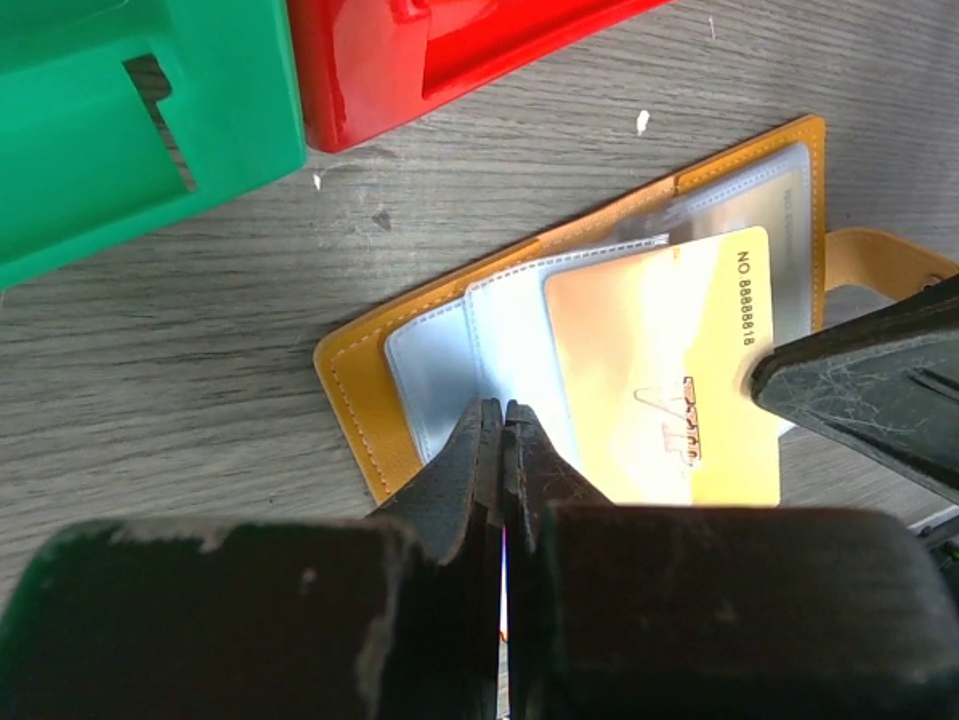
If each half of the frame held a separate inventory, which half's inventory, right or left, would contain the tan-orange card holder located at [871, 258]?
Right
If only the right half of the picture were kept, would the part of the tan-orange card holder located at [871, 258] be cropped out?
No
